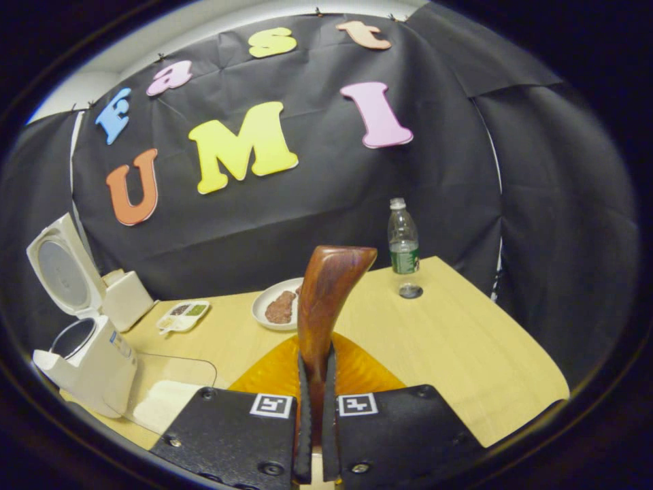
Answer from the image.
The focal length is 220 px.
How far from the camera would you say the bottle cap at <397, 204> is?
40.9 cm
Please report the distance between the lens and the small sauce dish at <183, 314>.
49.2 cm
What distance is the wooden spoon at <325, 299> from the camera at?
9.6 cm
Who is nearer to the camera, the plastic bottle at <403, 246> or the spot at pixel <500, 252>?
The plastic bottle at <403, 246>
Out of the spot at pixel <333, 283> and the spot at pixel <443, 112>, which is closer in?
The spot at pixel <333, 283>
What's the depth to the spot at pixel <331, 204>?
65.8 cm
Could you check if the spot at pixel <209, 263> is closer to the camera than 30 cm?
No
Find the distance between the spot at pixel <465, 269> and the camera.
72.9 cm
